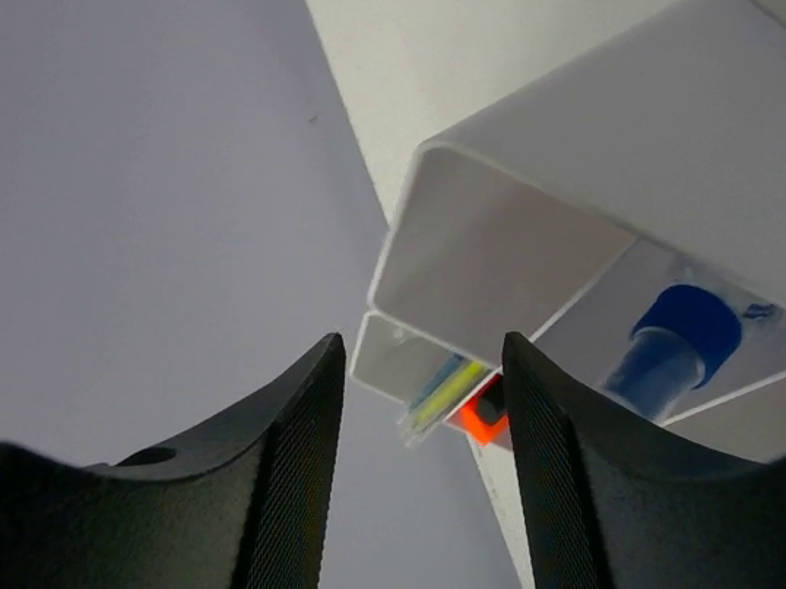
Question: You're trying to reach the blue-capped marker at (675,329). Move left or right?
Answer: right

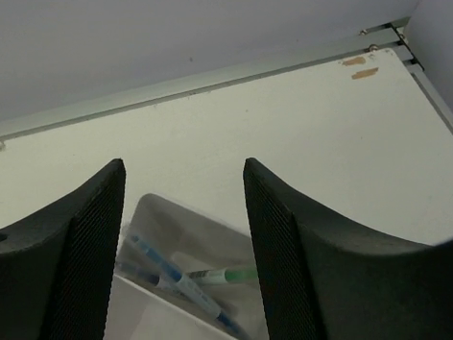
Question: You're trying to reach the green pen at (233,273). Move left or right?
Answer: right

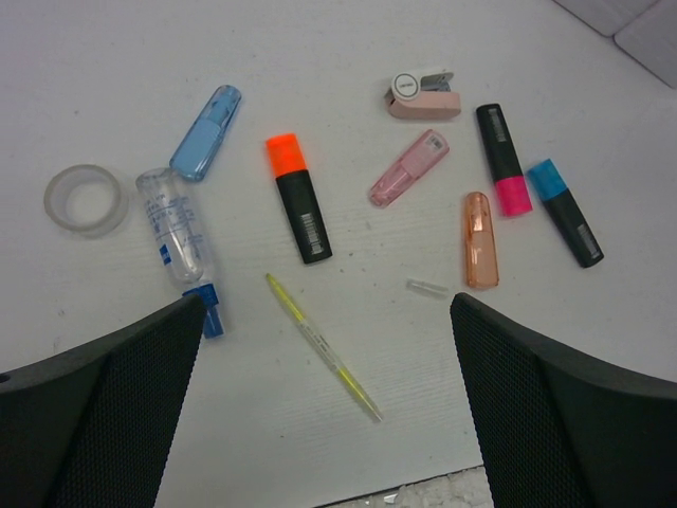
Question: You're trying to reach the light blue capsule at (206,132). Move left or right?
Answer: left

